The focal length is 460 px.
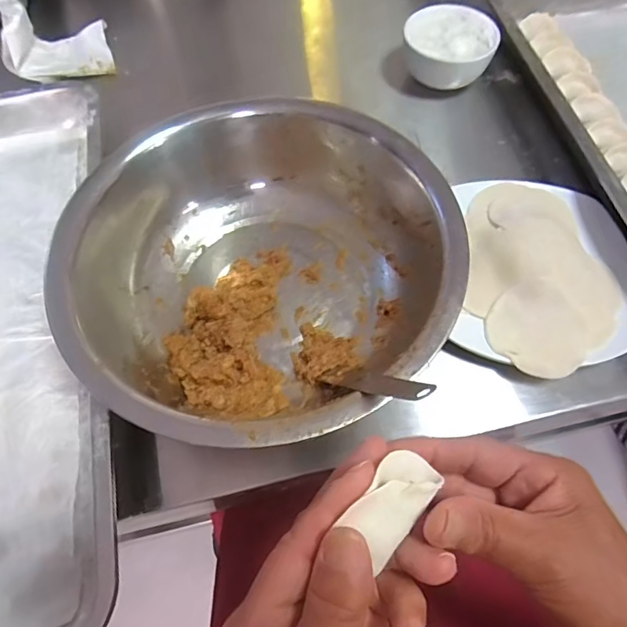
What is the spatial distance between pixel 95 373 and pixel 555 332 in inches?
13.09

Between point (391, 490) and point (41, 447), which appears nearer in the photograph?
point (391, 490)

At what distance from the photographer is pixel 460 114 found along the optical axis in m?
0.512

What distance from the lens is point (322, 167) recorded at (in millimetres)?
419

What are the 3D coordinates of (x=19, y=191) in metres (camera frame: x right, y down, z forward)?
(-0.282, -0.117, 0.447)

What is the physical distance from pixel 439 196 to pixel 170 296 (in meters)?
0.233

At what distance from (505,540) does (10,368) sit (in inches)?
14.71

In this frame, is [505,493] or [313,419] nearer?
[505,493]

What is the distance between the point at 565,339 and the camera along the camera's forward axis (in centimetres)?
35.4

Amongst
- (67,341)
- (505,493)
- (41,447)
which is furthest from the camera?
(41,447)

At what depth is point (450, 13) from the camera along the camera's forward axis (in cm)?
49.9

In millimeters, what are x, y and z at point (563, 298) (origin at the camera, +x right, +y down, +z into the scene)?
(202, -12, 367)

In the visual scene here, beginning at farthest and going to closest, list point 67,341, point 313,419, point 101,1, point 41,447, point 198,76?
1. point 198,76
2. point 101,1
3. point 41,447
4. point 67,341
5. point 313,419

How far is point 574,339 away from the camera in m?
0.354

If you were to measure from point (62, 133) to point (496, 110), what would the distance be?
0.457 meters

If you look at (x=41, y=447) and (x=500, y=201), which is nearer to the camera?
(x=41, y=447)

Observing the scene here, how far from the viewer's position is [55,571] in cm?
29.5

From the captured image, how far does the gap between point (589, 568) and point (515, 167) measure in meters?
0.402

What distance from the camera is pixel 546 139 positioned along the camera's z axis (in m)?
0.505

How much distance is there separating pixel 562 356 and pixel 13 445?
1.365 feet

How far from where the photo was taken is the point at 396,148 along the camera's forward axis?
362 millimetres

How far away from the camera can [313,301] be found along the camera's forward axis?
0.392 m

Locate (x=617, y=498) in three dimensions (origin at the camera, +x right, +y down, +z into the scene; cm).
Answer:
(61.5, 37.3, 90.7)
